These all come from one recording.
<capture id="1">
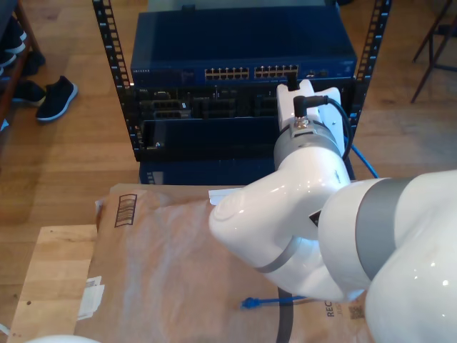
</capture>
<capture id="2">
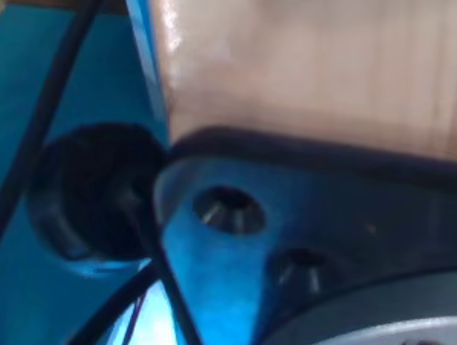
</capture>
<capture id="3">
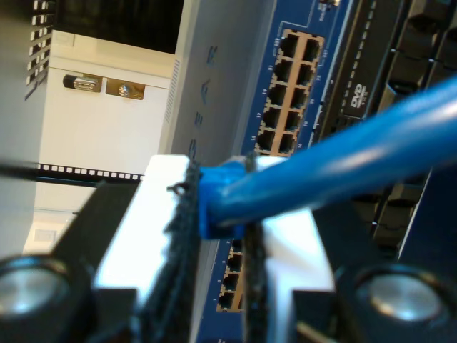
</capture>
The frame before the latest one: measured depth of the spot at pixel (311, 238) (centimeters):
13.8
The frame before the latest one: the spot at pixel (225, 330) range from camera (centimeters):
16.4
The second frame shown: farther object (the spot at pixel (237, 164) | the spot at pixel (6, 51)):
spot at pixel (6, 51)
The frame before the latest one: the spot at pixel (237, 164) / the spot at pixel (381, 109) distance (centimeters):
2.2
